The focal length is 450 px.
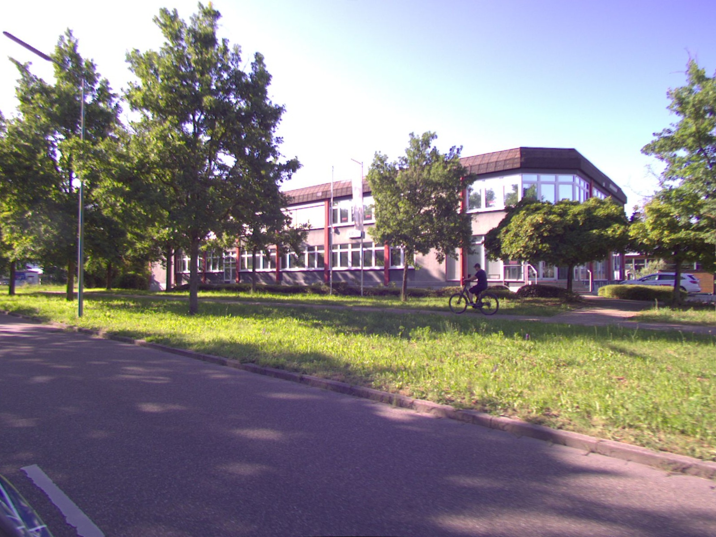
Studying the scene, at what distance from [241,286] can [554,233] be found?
979 inches

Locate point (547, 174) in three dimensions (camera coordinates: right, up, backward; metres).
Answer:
(11.16, 5.37, -26.37)

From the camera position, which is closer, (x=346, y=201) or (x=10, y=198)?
(x=10, y=198)

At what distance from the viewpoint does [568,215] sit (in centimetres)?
1809

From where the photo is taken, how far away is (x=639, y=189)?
614 inches

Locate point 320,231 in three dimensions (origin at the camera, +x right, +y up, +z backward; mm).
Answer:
(-3056, 2943, -36548)

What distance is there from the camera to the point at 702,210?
14705mm

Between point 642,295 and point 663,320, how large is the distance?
938cm

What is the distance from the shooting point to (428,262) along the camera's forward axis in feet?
98.5

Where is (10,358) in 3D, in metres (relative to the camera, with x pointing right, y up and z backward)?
(-6.46, -1.63, -8.27)

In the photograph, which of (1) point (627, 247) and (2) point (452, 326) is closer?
(2) point (452, 326)

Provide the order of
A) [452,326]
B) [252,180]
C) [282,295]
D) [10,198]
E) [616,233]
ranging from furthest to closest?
[282,295], [10,198], [616,233], [252,180], [452,326]

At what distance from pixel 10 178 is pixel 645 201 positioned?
26254mm

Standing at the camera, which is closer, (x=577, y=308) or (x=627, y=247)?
(x=577, y=308)

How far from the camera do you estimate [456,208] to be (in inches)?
894

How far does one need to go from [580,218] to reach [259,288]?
22902 millimetres

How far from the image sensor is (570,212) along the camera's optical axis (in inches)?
706

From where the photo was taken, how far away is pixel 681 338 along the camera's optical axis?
975cm

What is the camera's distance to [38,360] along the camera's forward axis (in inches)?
318

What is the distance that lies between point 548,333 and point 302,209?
97.5 ft

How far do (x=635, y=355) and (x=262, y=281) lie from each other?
117ft

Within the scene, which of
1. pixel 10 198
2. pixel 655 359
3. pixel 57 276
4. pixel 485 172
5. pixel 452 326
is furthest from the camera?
pixel 57 276

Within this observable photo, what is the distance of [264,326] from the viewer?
12087mm
